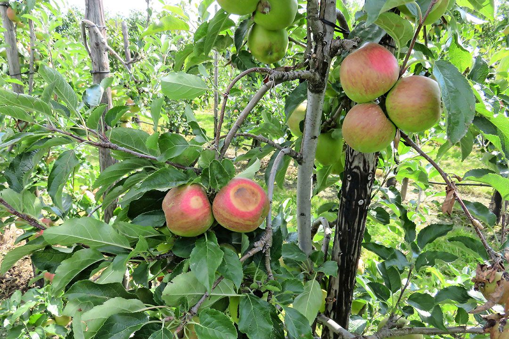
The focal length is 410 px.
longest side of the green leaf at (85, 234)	0.100 meters
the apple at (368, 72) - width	0.077 meters
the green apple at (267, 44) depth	0.611 meters
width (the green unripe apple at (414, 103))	0.072 meters
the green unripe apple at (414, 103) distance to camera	0.500 meters
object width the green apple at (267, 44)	0.061 meters
